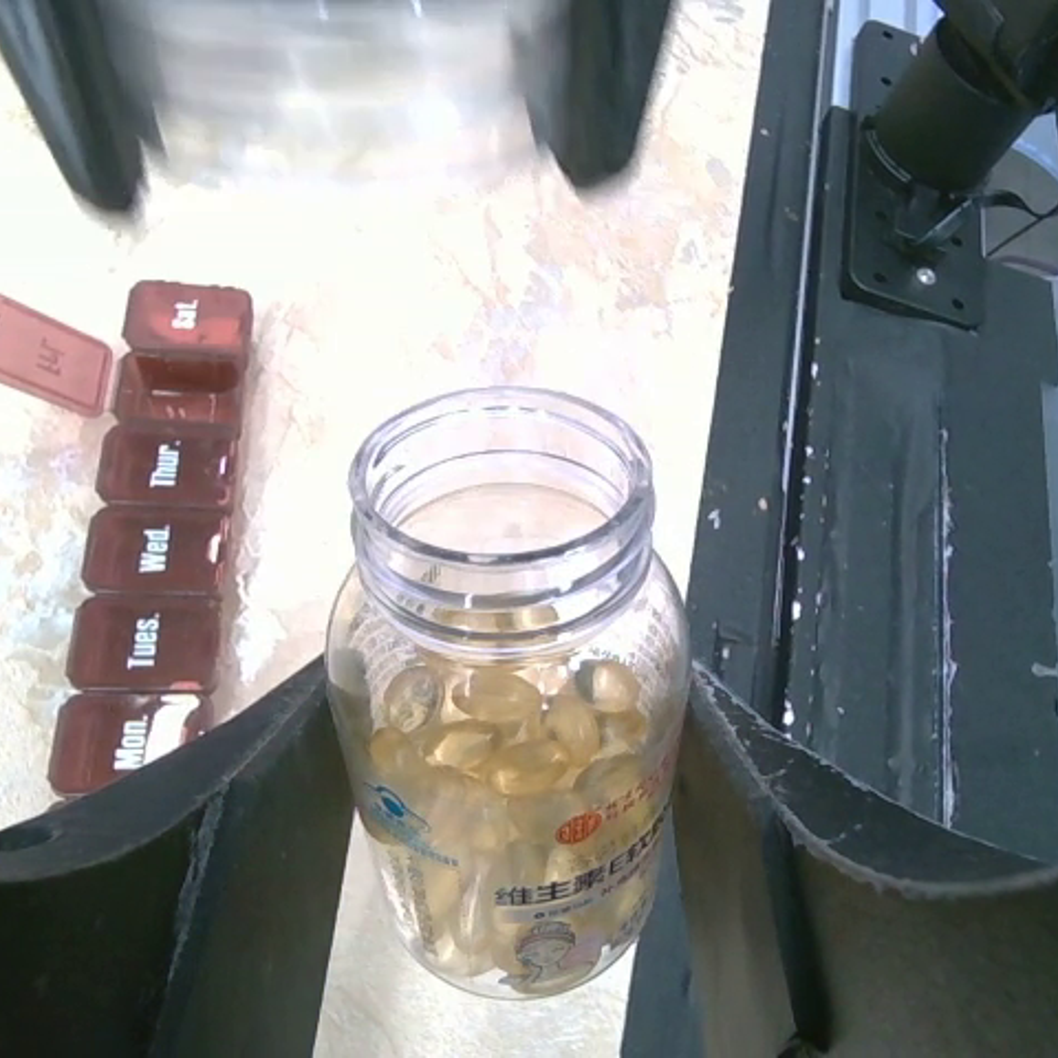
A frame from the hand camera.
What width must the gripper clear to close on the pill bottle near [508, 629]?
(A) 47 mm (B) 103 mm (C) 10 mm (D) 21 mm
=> A
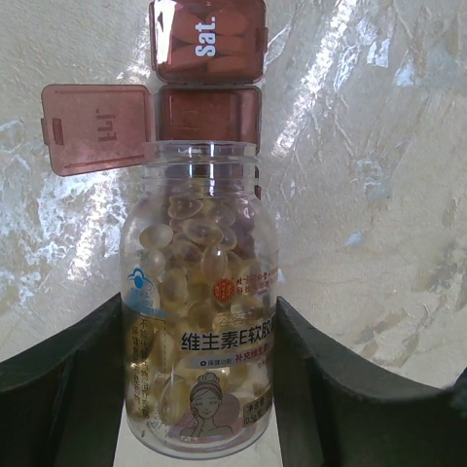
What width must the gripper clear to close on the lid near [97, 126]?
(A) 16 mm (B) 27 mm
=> B
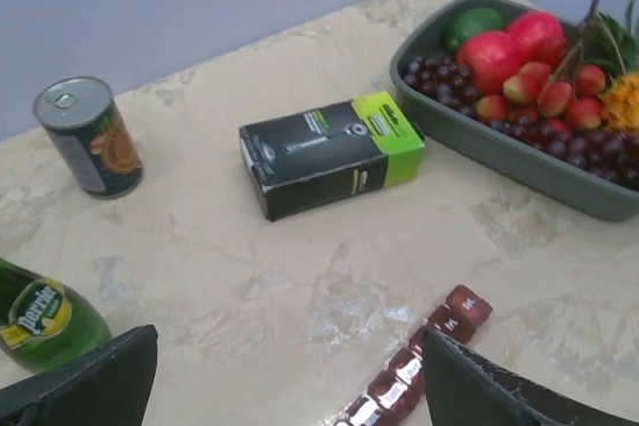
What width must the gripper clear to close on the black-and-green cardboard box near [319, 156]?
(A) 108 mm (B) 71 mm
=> A
